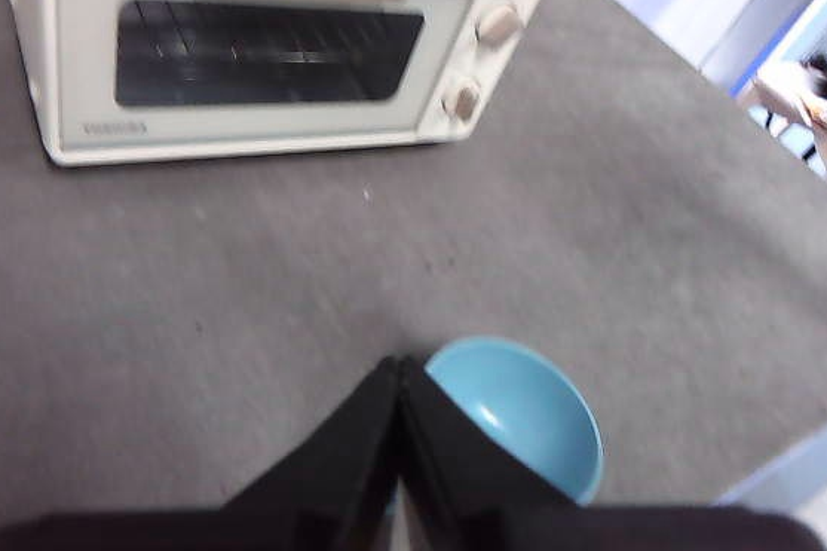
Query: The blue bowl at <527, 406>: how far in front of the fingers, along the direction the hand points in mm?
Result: approx. 289 mm
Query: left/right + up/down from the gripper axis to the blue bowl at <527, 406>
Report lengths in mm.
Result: right 89 mm; down 196 mm
